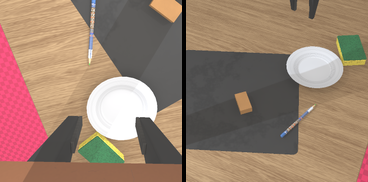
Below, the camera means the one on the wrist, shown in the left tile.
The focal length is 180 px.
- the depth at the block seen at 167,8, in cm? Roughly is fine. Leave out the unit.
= 34
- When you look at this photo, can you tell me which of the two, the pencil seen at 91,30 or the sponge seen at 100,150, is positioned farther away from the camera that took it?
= sponge
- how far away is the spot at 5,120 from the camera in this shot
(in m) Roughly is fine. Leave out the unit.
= 1.50
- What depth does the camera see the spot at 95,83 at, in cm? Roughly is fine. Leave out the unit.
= 43
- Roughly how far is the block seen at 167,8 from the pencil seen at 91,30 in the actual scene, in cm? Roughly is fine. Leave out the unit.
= 16
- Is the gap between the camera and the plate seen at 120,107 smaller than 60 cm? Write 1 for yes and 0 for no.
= 1
